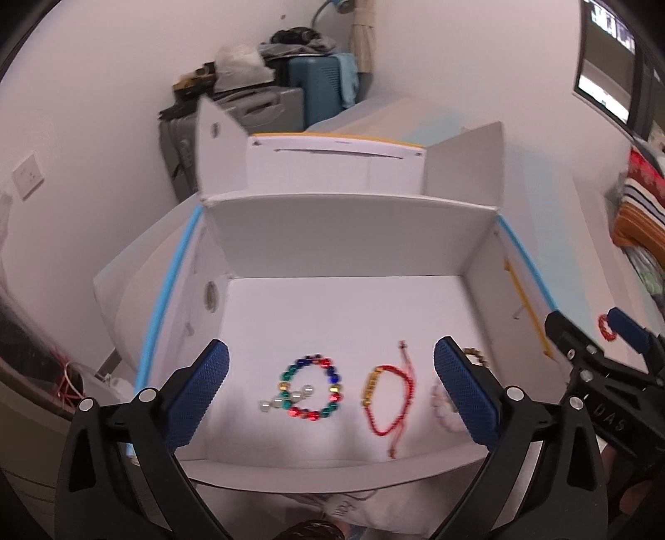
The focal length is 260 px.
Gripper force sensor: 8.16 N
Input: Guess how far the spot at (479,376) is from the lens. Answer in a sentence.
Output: The estimated depth of the spot at (479,376) from the camera is 7.5 centimeters.
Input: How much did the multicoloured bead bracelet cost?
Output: The price of the bracelet cannot be determined from the photo.
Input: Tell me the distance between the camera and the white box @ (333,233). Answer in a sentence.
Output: The depth of the white box @ (333,233) is 27.2 centimeters.
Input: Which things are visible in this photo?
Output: The photo shows bracelets in an open white box, black gripper jaws with blue pads, suitcases, a bed with striped bedding, a wall socket and a window.
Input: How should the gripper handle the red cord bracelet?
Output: Grasp the cord gently without pulling.
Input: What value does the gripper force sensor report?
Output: The gripper force sensor reports 8.16 N.
